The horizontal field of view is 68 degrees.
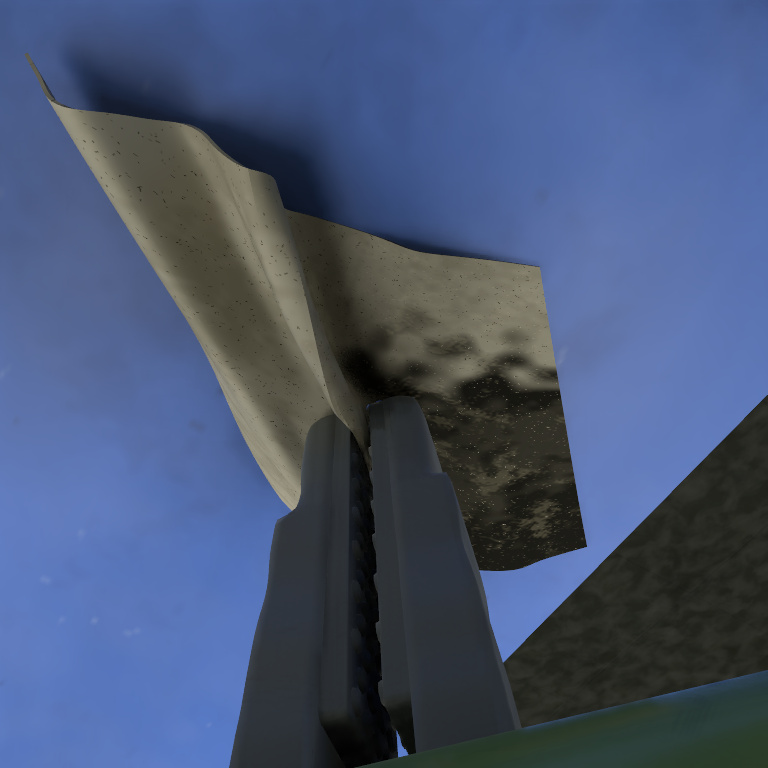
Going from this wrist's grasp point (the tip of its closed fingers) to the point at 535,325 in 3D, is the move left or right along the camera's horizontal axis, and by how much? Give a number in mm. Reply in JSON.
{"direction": "right", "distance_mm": 35}

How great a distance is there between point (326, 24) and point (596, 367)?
0.09 metres

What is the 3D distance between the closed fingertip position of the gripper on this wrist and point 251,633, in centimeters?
7.1

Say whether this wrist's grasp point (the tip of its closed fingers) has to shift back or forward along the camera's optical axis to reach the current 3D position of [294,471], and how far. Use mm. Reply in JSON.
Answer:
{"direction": "back", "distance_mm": 18}

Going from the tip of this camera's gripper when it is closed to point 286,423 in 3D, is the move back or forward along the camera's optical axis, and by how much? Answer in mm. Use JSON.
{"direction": "back", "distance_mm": 22}

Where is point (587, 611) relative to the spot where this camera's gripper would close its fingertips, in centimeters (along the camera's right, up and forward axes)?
(43.9, -48.1, 108.1)

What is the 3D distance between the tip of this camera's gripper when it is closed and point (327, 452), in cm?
3.7

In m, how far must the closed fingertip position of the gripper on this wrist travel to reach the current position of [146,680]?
0.10

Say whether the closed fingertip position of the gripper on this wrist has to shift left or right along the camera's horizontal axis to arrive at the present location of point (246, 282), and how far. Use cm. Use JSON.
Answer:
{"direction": "left", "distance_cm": 2.4}

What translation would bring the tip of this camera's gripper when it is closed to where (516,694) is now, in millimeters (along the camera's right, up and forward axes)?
(312, -719, 1190)

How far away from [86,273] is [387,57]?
69 millimetres

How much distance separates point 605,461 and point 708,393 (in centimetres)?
2.7

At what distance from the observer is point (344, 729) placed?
6.4 cm

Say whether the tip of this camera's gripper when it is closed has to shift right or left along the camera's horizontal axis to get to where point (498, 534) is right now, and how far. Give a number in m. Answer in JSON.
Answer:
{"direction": "right", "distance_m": 0.031}

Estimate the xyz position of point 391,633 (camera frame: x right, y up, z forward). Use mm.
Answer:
(1, -30, 70)

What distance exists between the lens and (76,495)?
0.14m

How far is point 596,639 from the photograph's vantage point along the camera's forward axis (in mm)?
1266

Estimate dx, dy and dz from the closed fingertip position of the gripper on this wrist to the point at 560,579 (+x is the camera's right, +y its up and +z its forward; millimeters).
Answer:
(50, -46, 6)

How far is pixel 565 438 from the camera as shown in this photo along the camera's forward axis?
132 millimetres

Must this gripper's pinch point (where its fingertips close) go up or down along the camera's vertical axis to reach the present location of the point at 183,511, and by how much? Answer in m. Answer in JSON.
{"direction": "down", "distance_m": 0.024}
